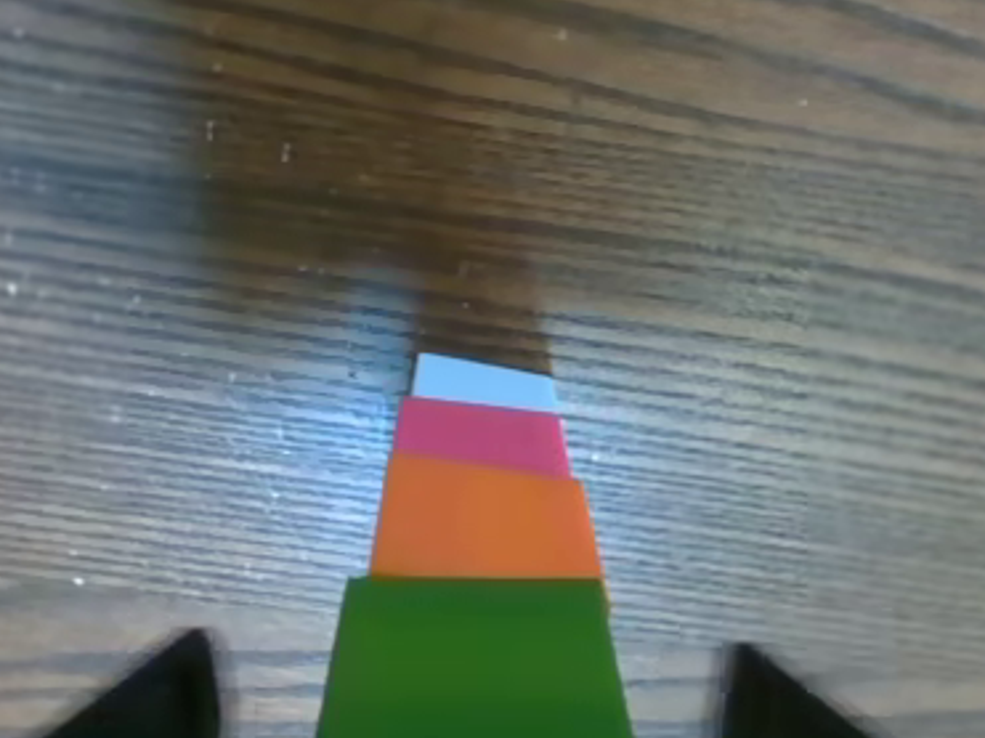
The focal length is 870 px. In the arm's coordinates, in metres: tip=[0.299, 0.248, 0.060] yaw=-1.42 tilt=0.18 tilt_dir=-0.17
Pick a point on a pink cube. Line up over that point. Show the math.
Pink cube: at (487, 434)
Where the gripper would land: (472, 672)
Error right in the image: about 0.002 m
Error up in the image: about 0.009 m
Image right, in the arm's axes = (cos(yaw), sin(yaw)) = (cos(-1.42), sin(-1.42)) = (0.150, -0.989)
Image up, in the arm's axes = (-sin(yaw), cos(yaw)) = (0.989, 0.150)
Move = error right * image right + error up * image up = 0.002 * (0.150, -0.989) + 0.009 * (0.989, 0.150) = (0.009, -0.001) m
New position = tip + move = (0.299, 0.248) + (0.009, -0.001) = (0.308, 0.247) m
Length of the move = sqrt(0.009^2 + (-0.001)^2) = 0.009 m
Lined up before the move (within 0.02 m)? 0.009 < 0.02, so yes
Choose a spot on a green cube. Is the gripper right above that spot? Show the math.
Green cube: at (473, 710)
Where the gripper would land: (472, 672)
Error right in the image: about 0.001 m
Error up in the image: about 0.011 m, after correcting for the viewing angle (in raw pixels, the point is below the landing spot)
Image right, in the arm's axes = (cos(yaw), sin(yaw)) = (cos(-1.42), sin(-1.42)) = (0.150, -0.989)
Image up, in the arm's axes = (-sin(yaw), cos(yaw)) = (0.989, 0.150)
Move = error right * image right + error up * image up = 0.001 * (0.150, -0.989) + 0.011 * (0.989, 0.150) = (0.011, 0.001) m
New position = tip + move = (0.299, 0.248) + (0.011, 0.001) = (0.310, 0.249) m
Length of the move = sqrt(0.011^2 + 0.001^2) = 0.011 m
Lined up (within 0.02 m)? 0.011 < 0.02, so yes
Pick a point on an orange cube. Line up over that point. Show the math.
Orange cube: at (487, 518)
Where the gripper would land: (472, 672)
Error right in the image: about 0.002 m
Error up in the image: about 0.010 m
Image right, in the arm's axes = (cos(yaw), sin(yaw)) = (cos(-1.42), sin(-1.42)) = (0.150, -0.989)
Image up, in the arm's axes = (-sin(yaw), cos(yaw)) = (0.989, 0.150)
Move = error right * image right + error up * image up = 0.002 * (0.150, -0.989) + 0.010 * (0.989, 0.150) = (0.010, 0.000) m
New position = tip + move = (0.299, 0.248) + (0.010, 0.000) = (0.309, 0.248) m
Length of the move = sqrt(0.010^2 + 0.000^2) = 0.010 m
Lined up before the move (within 0.02 m)? 0.010 < 0.02, so yes
